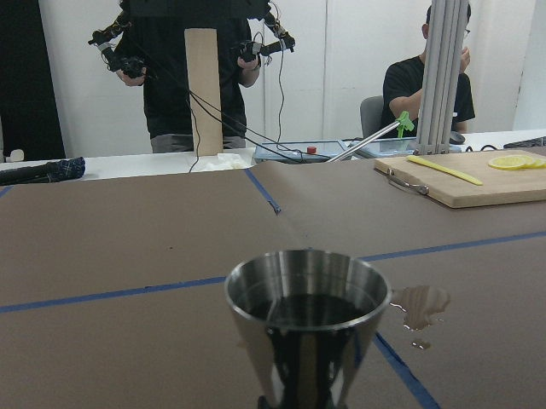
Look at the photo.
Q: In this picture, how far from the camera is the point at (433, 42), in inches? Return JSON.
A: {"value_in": 29.4}
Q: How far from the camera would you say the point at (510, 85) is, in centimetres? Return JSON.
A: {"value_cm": 240.7}
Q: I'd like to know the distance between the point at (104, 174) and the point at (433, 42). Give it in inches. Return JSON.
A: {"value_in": 35.3}
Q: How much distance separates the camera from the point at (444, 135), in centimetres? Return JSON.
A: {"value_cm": 81.3}
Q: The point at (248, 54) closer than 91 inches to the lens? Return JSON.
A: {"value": true}
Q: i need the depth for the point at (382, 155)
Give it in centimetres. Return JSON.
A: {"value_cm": 118.0}
